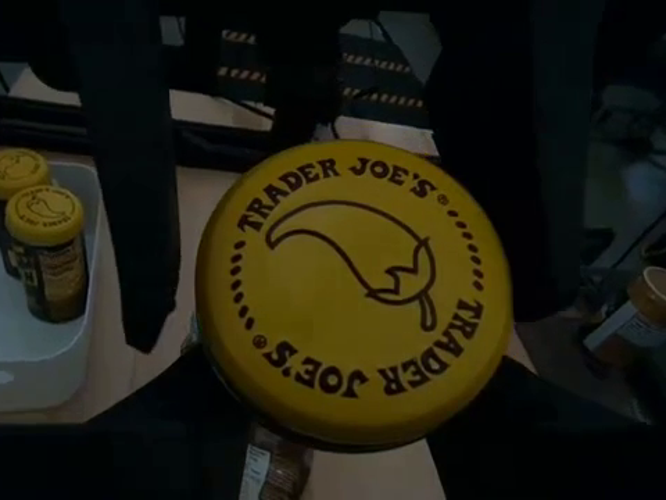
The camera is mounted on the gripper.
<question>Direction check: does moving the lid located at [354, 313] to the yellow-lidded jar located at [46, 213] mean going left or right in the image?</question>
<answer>left</answer>
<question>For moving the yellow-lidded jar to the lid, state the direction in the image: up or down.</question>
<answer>down</answer>
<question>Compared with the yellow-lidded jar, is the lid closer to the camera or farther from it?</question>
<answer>closer</answer>
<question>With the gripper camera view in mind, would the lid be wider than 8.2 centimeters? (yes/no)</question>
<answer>no</answer>
